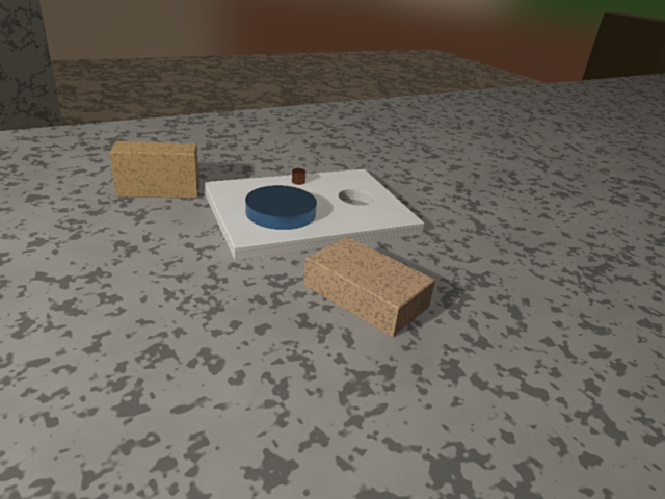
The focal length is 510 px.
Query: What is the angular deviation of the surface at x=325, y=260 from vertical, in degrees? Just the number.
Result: 89
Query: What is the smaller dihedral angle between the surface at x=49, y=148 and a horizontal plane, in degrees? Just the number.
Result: 0
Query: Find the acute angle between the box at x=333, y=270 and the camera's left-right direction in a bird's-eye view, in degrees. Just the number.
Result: 40
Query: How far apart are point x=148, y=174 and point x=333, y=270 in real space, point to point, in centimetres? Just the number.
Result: 19.0
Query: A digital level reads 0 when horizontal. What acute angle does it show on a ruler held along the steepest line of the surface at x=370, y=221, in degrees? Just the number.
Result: 0
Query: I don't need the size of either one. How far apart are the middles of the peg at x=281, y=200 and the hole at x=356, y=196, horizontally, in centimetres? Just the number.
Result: 7.2
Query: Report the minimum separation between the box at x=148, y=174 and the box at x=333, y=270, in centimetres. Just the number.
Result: 14.4
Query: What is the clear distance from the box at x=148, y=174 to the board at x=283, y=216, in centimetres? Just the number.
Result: 0.5
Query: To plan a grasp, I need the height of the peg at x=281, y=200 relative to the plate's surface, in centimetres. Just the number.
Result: 1.1
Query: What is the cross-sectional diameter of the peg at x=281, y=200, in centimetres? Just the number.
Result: 5.4
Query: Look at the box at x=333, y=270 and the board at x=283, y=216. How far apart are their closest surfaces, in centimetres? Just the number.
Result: 2.2
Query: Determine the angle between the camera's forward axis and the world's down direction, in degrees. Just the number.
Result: 59
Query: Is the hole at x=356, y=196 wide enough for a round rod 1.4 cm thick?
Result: yes
